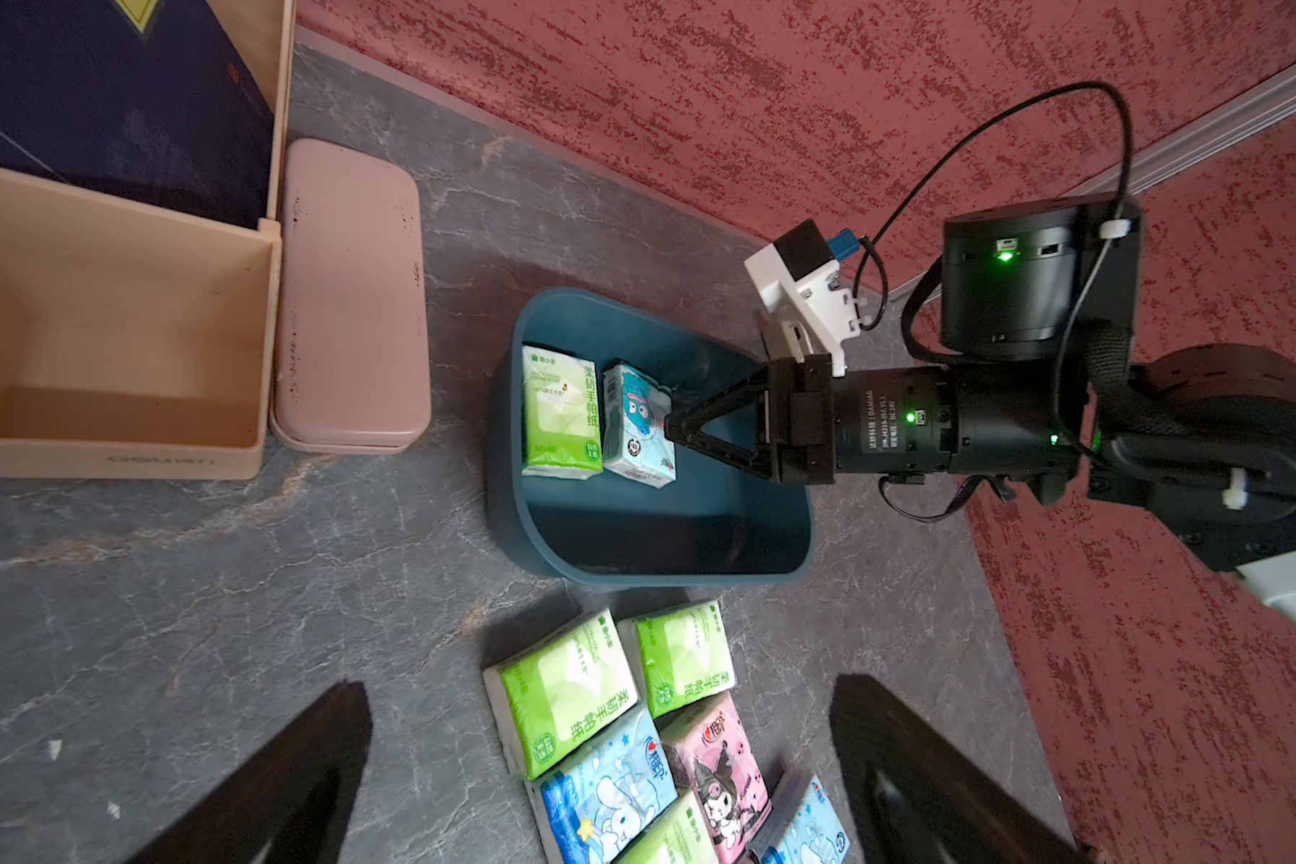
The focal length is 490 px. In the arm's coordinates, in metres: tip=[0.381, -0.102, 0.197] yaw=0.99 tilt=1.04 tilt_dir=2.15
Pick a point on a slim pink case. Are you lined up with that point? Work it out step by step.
Slim pink case: pixel (354, 328)
Spot straight below the gripper: (384, 684)
Gap right in the picture ≈ -0.049 m
Gap up in the picture ≈ 0.153 m
Picture right, in the arm's axes = (cos(yaw), sin(yaw)) = (cos(0.99), sin(0.99)) = (0.549, 0.836)
Picture up, in the arm's axes = (-sin(yaw), cos(yaw)) = (-0.836, 0.549)
Move = gap right × picture right + gap up × picture up = -0.049 × (0.549, 0.836) + 0.153 × (-0.836, 0.549) = (-0.155, 0.043) m
Target = tip + move = (0.381, -0.102) + (-0.155, 0.043) = (0.226, -0.059) m
Distance to move = √((-0.155)² + 0.043²) = 0.161 m
Lined up (within 0.02 m)? 0.161 ≥ 0.02, so no
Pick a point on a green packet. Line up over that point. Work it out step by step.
Green packet: pixel (561, 690)
Spot straight below the gripper: (384, 684)
Gap right in the picture ≈ 0.082 m
Gap up in the picture ≈ -0.003 m
Picture right, in the arm's axes = (cos(yaw), sin(yaw)) = (cos(0.99), sin(0.99)) = (0.549, 0.836)
Picture up, in the arm's axes = (-sin(yaw), cos(yaw)) = (-0.836, 0.549)
Move = gap right × picture right + gap up × picture up = 0.082 × (0.549, 0.836) + (-0.003) × (-0.836, 0.549) = (0.048, 0.067) m
Target = tip + move = (0.381, -0.102) + (0.048, 0.067) = (0.429, -0.035) m
Distance to move = √(0.048² + 0.067²) = 0.082 m
Lined up to begin with (within 0.02 m)? 0.082 ≥ 0.02, so no
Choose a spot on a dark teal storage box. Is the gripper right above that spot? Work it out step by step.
Dark teal storage box: pixel (604, 530)
Spot straight below the gripper: (384, 684)
Gap right in the picture ≈ 0.125 m
Gap up in the picture ≈ 0.085 m
Picture right, in the arm's axes = (cos(yaw), sin(yaw)) = (cos(0.99), sin(0.99)) = (0.549, 0.836)
Picture up, in the arm's axes = (-sin(yaw), cos(yaw)) = (-0.836, 0.549)
Move = gap right × picture right + gap up × picture up = 0.125 × (0.549, 0.836) + 0.085 × (-0.836, 0.549) = (-0.002, 0.151) m
Target = tip + move = (0.381, -0.102) + (-0.002, 0.151) = (0.379, 0.049) m
Distance to move = √((-0.002)² + 0.151²) = 0.151 m
Lined up (within 0.02 m)? 0.151 ≥ 0.02, so no
